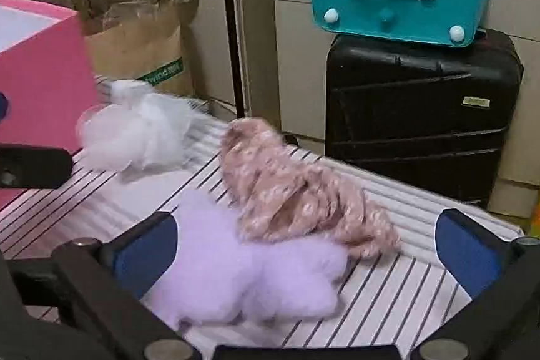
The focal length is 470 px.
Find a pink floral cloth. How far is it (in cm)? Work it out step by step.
Pixel: (281, 198)
Edges: (275, 241), (326, 167)
Span in pixels = sqrt((326 - 275)^2 + (241 - 167)^2) = 90 px
Physical span ≈ 4.6 cm
Distance = focal length * physical span / span in pixels = 470 * 4.6 / 90 = 24.0 cm
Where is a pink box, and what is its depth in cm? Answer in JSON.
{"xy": [22, 48], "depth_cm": 27.4}
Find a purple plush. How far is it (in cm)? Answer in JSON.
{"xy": [219, 276], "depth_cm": 21.4}
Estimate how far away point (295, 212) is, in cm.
22.6
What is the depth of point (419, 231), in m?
0.277
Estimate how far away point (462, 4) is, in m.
0.704
